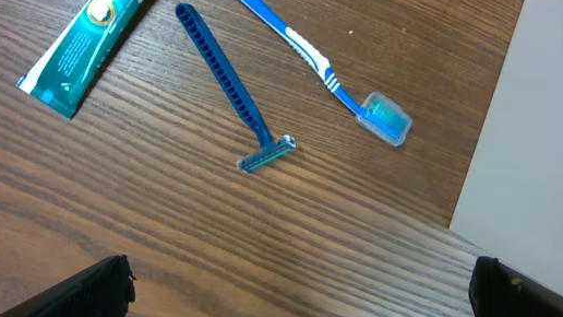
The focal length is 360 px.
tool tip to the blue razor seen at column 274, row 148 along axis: 0.130 metres
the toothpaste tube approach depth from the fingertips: 0.140 metres
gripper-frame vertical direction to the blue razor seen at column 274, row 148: Down
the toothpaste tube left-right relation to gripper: Left
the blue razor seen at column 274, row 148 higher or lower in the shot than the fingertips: Higher
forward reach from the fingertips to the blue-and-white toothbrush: 0.151 metres
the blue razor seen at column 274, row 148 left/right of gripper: Left
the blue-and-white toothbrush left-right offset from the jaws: Right by 0.052 metres
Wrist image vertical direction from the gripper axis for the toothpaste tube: Up
